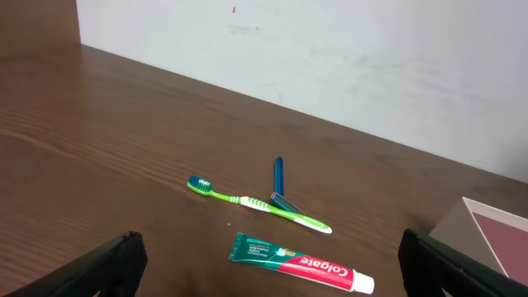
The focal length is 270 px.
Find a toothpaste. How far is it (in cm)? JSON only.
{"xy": [253, 252], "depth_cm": 26.8}
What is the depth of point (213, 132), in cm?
45.4
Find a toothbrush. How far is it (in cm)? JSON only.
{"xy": [199, 185], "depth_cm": 32.8}
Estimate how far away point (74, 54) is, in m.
0.577
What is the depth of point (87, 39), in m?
0.627
